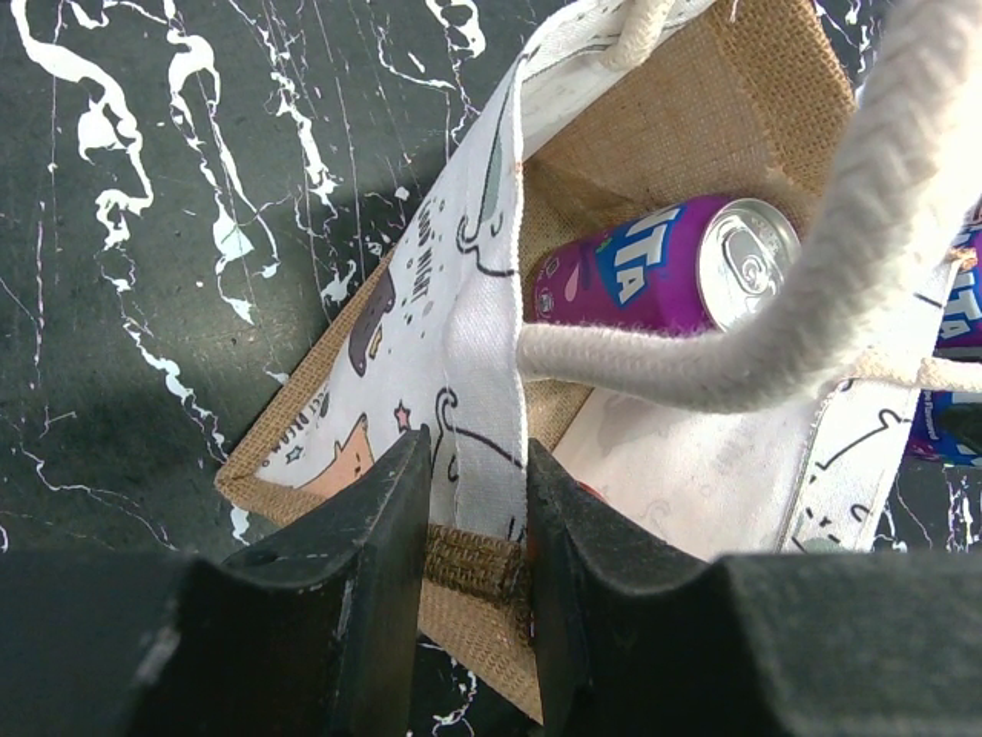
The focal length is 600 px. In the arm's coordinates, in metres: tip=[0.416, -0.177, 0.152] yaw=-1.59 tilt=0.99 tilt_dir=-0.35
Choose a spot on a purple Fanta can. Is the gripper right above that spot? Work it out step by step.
Purple Fanta can: at (660, 269)
Where the gripper would land: (347, 424)
Error right in the image ≈ 0.088 m
Error up in the image ≈ 0.059 m
Image right, in the arm's axes = (cos(yaw), sin(yaw)) = (cos(-1.59), sin(-1.59)) = (-0.019, -1.000)
Image up, in the arm's axes = (-sin(yaw), cos(yaw)) = (1.000, -0.019)
Move = error right × image right + error up × image up = 0.088 × (-0.019, -1.000) + 0.059 × (1.000, -0.019) = (0.057, -0.089) m
Goal = tip + move = (0.416, -0.177) + (0.057, -0.089) = (0.473, -0.266) m
Length of the move = √(0.057² + (-0.089)²) = 0.106 m
Lined up (within 0.02 m)? 0.106 ≥ 0.02, so no
